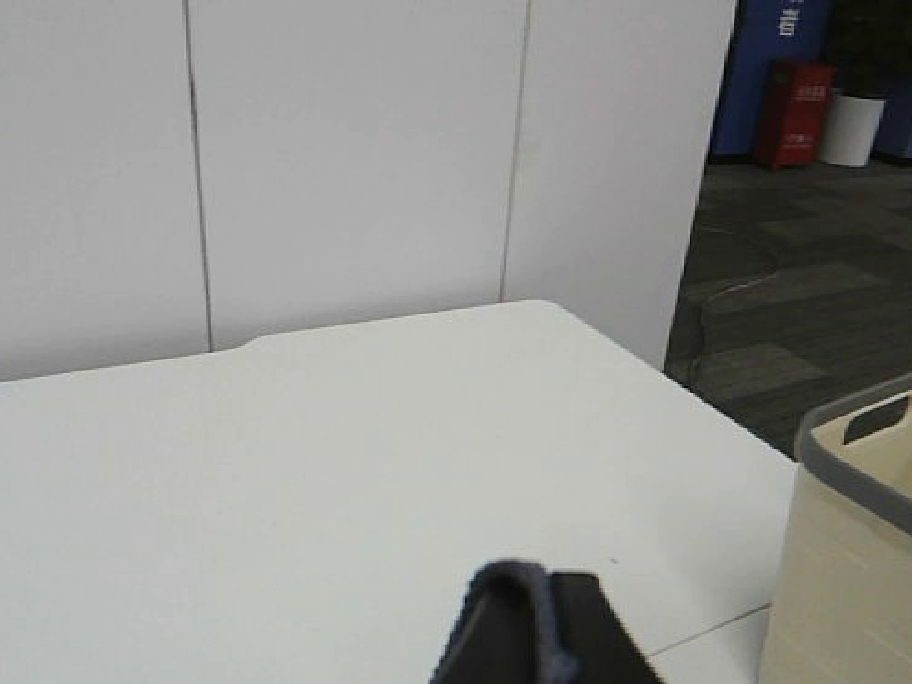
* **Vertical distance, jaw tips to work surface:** 38.1cm
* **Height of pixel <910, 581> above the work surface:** 16.5cm
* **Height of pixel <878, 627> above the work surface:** 12.4cm
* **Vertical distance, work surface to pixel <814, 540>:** 15.1cm
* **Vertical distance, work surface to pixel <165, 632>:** 0.0cm
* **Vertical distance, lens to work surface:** 46.7cm
